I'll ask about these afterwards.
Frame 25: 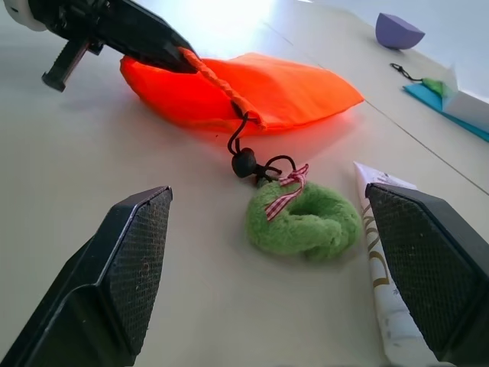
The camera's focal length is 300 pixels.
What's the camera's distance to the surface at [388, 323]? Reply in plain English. I'd estimate 0.141 m.
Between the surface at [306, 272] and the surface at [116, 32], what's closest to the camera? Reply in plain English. It's the surface at [306, 272].
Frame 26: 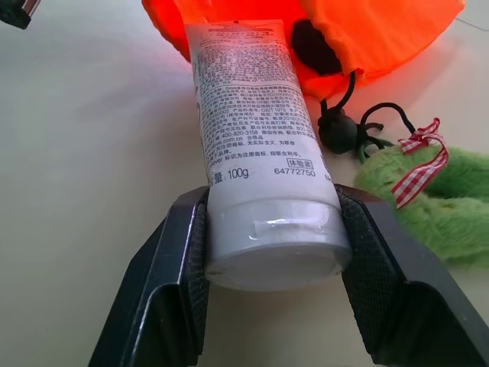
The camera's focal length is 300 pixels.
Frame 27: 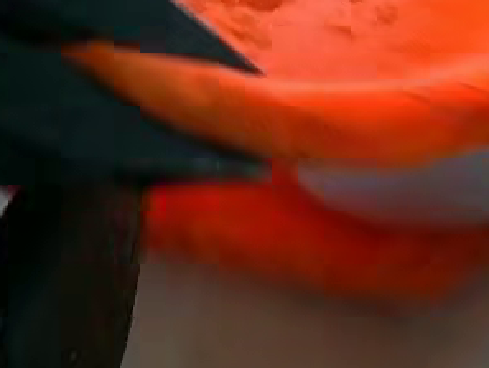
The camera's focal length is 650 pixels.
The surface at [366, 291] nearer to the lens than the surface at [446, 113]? No
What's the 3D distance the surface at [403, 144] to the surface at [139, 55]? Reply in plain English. Looks like 0.026 m.
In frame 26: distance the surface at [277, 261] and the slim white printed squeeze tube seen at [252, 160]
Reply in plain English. Somewhere around 0.028 m.
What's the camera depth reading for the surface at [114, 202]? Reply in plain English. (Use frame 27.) Roughly 0.077 m from the viewpoint.
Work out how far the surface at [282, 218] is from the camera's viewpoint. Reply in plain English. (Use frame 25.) Maybe 0.162 m.
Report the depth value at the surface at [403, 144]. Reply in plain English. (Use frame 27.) Approximately 0.062 m.
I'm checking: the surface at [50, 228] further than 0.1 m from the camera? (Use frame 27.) No
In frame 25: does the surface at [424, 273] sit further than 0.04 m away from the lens Yes
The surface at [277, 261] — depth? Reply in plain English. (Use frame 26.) The camera is 0.075 m from the surface at [277, 261].
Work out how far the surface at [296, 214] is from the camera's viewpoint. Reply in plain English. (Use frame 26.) That's 0.074 m.
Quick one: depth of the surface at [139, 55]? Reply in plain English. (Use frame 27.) 0.058 m.
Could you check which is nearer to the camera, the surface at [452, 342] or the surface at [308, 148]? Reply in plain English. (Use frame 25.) That would be the surface at [452, 342].
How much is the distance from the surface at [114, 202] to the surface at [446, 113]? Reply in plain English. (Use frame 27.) About 0.038 m apart.
